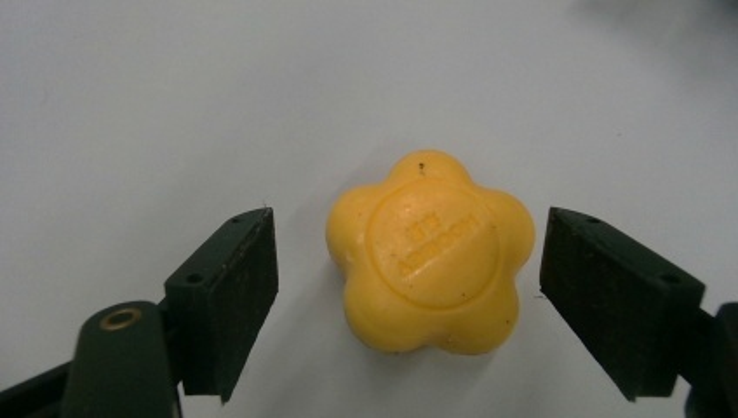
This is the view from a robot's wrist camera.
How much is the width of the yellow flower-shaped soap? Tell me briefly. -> The yellow flower-shaped soap: about 58 mm.
